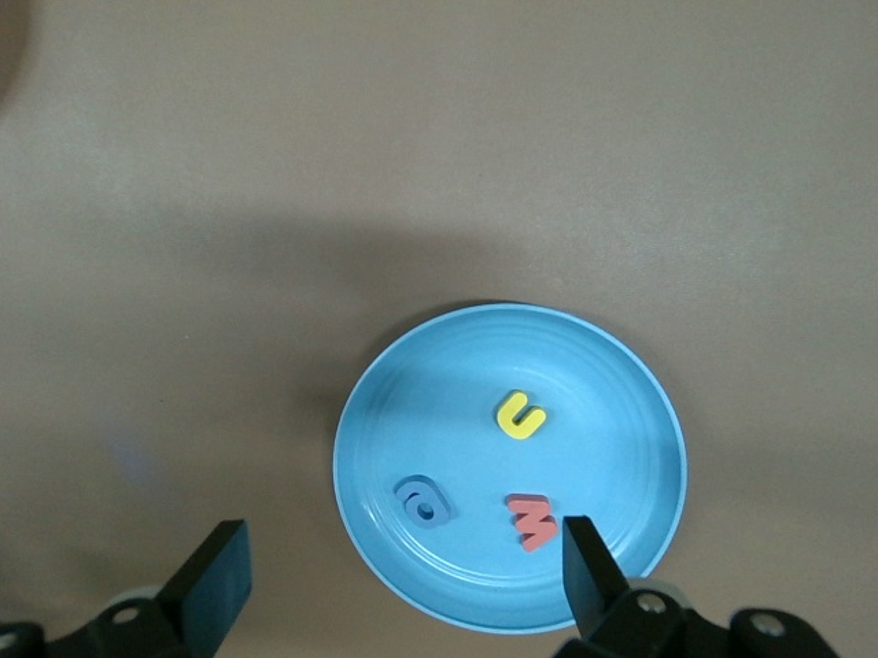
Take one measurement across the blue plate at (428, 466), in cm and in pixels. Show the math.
Actual size ≈ 19.5 cm
Edges: (365, 559), (650, 373)
Apparent size = sqrt((650 - 365)^2 + (559 - 373)^2) = 340 px
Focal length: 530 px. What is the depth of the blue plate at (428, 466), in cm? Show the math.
Depth = focal length * actual size / apparent size = 530 * 19.5 / 340 = 30.4 cm
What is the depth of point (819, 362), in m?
0.294
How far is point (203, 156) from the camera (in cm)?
30.9
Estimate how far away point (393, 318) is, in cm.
31.3
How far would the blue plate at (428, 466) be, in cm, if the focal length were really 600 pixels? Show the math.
Depth = focal length * actual size / apparent size = 600 * 19.5 / 340 = 34.4 cm
